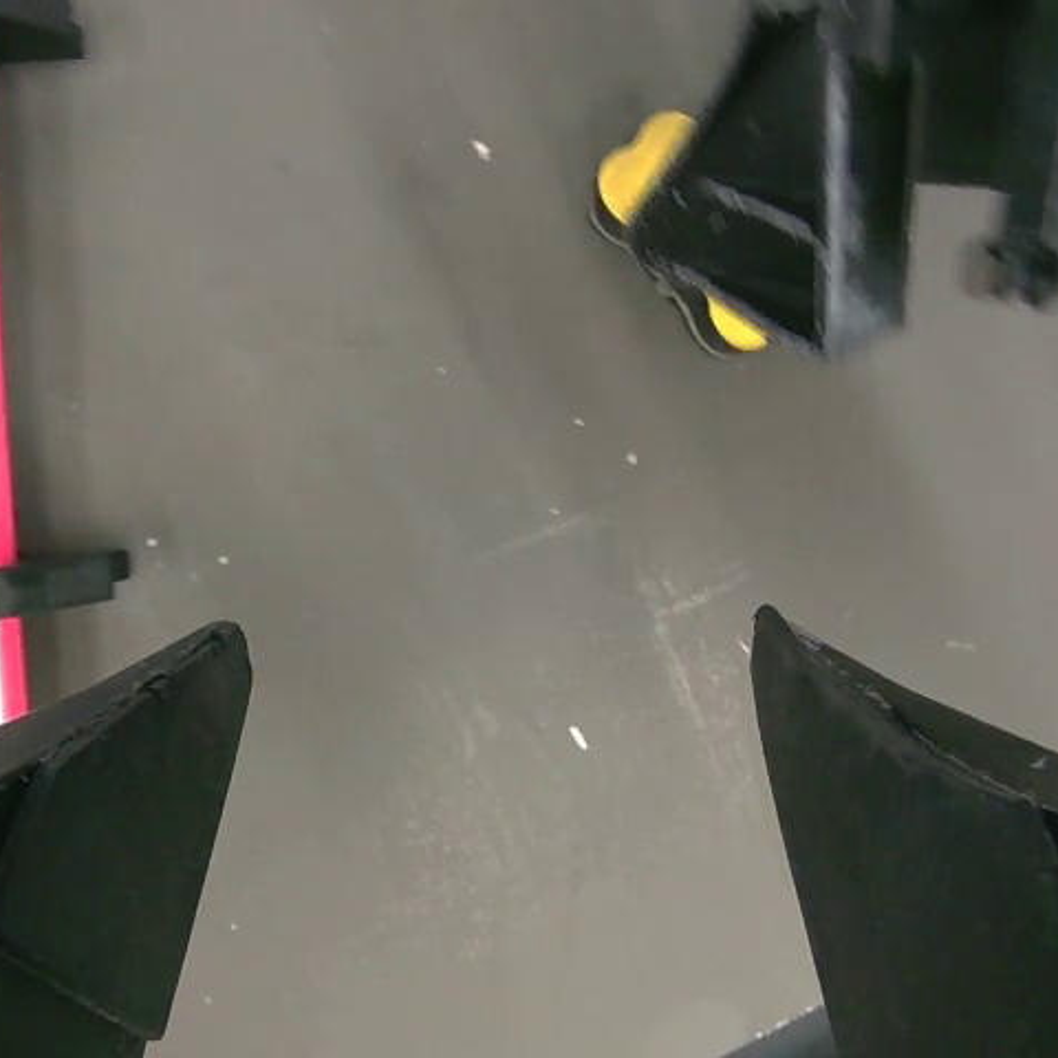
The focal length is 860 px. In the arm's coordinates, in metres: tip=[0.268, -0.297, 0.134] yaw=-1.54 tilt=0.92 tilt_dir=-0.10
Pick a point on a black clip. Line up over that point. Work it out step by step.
Black clip: pixel (51, 578)
Going straight down, the gripper lands at: (434, 607)
Offset right in the picture ≈ -0.101 m
Offset up in the picture ≈ 0.009 m
Picture right, in the arm's axes = (cos(yaw), sin(yaw)) = (cos(-1.54), sin(-1.54)) = (0.031, -1.000)
Picture up, in the arm's axes = (-sin(yaw), cos(yaw)) = (1.000, 0.031)
Move = offset right × picture right + offset up × picture up = -0.101 × (0.031, -1.000) + 0.009 × (1.000, 0.031) = (0.006, 0.101) m
Target = tip + move = (0.268, -0.297) + (0.006, 0.101) = (0.274, -0.196) m
Distance to move = √(0.006² + 0.101²) = 0.101 m
Lined up before moving (within 0.02 m)? 0.101 ≥ 0.02, so no
